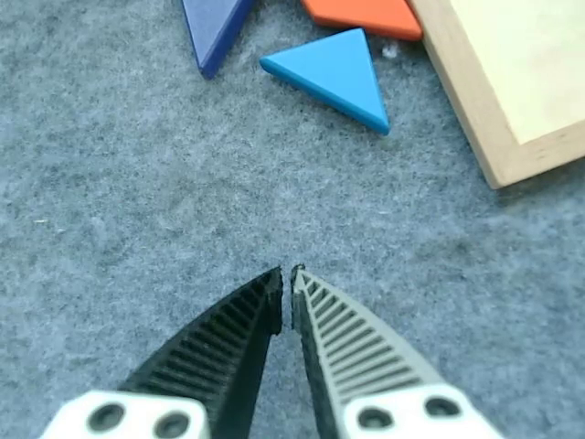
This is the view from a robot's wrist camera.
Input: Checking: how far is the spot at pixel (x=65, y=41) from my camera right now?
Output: ~0.145 metres
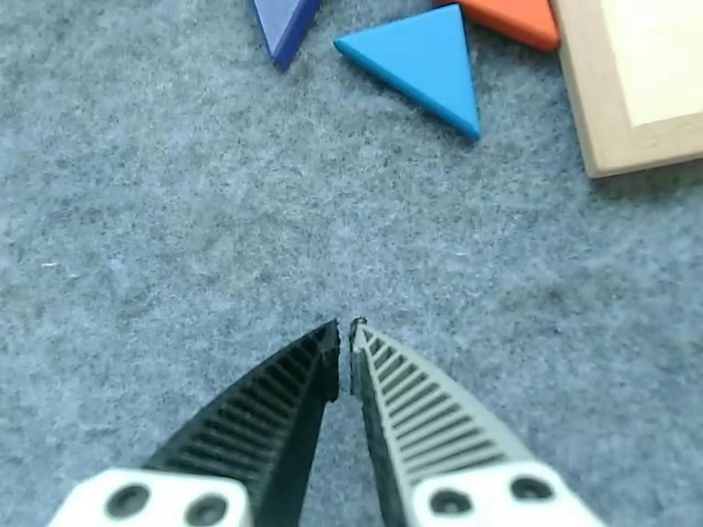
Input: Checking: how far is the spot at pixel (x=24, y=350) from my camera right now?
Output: ~0.143 metres
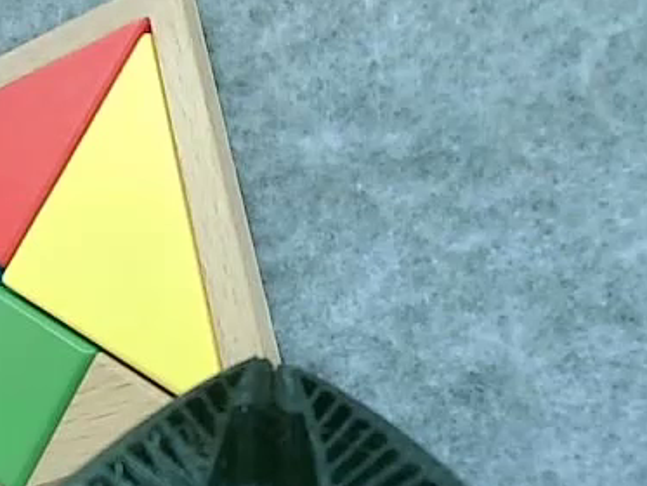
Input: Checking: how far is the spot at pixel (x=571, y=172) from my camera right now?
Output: ~0.151 metres
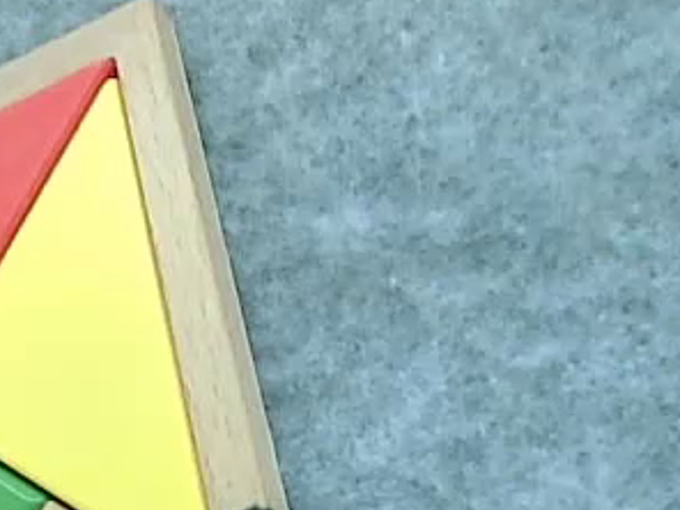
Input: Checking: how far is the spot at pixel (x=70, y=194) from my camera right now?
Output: ~0.182 metres
